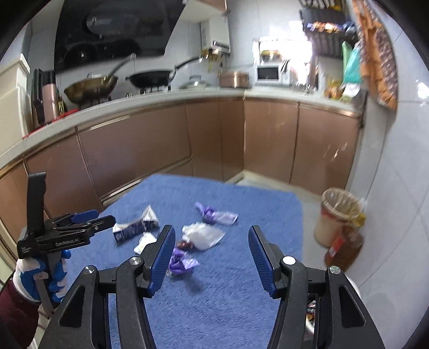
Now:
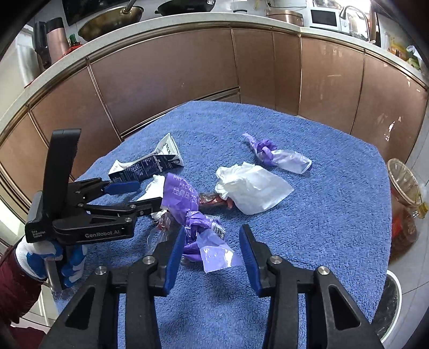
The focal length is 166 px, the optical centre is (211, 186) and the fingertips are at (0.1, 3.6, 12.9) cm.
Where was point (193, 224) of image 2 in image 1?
[175, 254]
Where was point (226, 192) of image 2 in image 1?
[189, 239]
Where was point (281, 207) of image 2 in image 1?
[220, 243]
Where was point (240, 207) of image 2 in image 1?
[197, 246]
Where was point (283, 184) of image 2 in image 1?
[218, 231]
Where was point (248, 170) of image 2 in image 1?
[199, 226]
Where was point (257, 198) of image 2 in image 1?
[206, 240]
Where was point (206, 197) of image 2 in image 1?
[178, 243]
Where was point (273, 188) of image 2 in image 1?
[213, 234]
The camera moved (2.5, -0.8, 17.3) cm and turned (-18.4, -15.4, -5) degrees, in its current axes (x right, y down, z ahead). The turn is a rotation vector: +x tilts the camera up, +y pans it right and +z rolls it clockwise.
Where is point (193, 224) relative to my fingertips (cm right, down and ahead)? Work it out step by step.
Match in image 1: (175, 254)
Lens distortion: too large to triangulate
Depth by eye ~ 14.6 cm
Right of the camera = (x - centre x) * depth / focal length = (193 - 211) * 14.6 / 166 = -1.6 cm
Down from the camera = (y - centre y) * depth / focal length = (224 - 186) * 14.6 / 166 = 3.3 cm
Offset = (right, down, depth) - fingertips = (-1.6, 3.3, 14.6) - (0.1, 3.6, 12.9) = (-1.7, -0.3, 1.7) cm
Would closing now pinch that exact spot? no
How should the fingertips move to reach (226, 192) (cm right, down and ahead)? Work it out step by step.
Match in image 1: (189, 239)
Lens distortion: small
Corrected for the turn = (189, 239) rotated by (18.4, 15.4, 5) degrees = (232, 184)
Disparity in y = 184 - 192 = -8 px, too small to triangulate
Depth by eye ~ 18.1 cm
Right of the camera = (x - centre x) * depth / focal length = (226 - 211) * 18.1 / 166 = 1.6 cm
Down from the camera = (y - centre y) * depth / focal length = (192 - 186) * 18.1 / 166 = 0.7 cm
Offset = (right, down, depth) - fingertips = (1.6, 0.7, 18.1) - (0.1, 3.6, 12.9) = (1.5, -2.9, 5.2) cm
Would closing now pinch that exact spot? no
